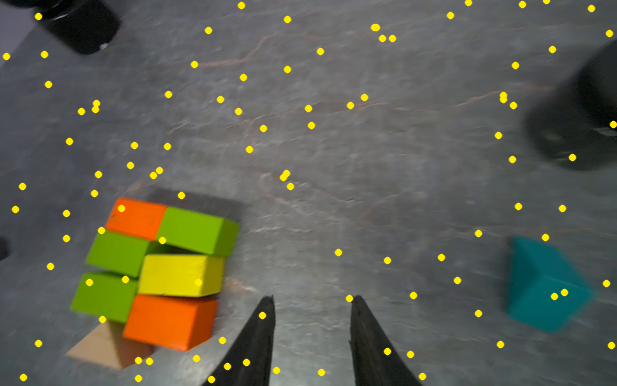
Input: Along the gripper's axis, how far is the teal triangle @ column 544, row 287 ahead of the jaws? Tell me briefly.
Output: 3.7 centimetres from the fingertips.
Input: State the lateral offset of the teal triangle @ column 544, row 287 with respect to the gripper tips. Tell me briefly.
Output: Something like 15.2 centimetres to the right.
